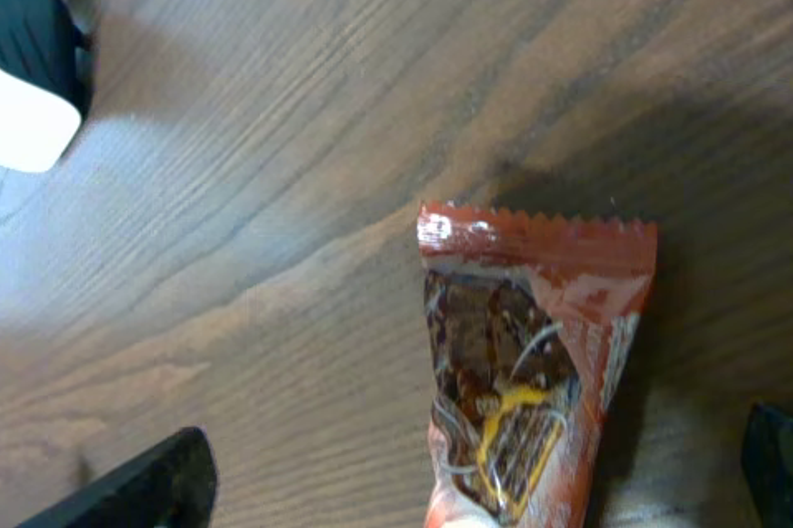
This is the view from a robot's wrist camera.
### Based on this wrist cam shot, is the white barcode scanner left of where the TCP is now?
Yes.

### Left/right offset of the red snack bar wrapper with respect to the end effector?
Close to 1.5 cm right.

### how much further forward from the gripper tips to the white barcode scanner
Still 28.4 cm.

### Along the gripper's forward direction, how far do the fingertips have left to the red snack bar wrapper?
About 2.5 cm along the axis.

